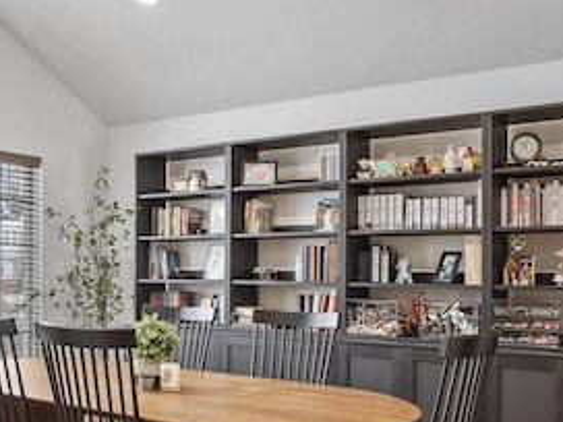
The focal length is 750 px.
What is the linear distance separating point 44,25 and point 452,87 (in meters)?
2.66

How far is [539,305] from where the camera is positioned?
416 centimetres

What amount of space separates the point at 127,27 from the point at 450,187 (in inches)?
88.7

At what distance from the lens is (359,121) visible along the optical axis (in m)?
4.87

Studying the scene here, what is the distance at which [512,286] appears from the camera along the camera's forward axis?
13.2 ft

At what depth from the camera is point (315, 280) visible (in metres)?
4.72

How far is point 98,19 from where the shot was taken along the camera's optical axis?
4.86m

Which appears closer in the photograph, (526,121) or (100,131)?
(526,121)

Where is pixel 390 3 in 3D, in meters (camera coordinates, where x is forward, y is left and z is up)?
(4.22, -0.55, 1.09)

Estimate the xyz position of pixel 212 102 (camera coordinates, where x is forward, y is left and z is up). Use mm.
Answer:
(5367, 506, 759)

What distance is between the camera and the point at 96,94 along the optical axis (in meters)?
5.59

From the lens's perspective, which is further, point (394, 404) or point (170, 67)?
point (170, 67)

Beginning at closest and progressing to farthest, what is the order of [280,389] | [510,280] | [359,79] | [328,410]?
1. [328,410]
2. [280,389]
3. [510,280]
4. [359,79]

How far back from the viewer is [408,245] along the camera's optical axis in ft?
15.3

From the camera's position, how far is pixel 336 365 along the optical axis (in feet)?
14.3

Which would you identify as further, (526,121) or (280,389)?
(526,121)

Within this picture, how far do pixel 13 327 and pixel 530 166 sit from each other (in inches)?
105

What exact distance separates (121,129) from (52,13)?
1204 millimetres

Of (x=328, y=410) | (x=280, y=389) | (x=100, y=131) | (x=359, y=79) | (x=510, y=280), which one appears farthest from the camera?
(x=100, y=131)

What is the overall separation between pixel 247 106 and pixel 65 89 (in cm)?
141

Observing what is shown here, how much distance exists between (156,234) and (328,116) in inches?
59.5

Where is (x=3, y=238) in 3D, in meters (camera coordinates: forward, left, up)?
(5.02, 1.95, -0.19)

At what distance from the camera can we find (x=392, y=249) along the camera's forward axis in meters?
4.69
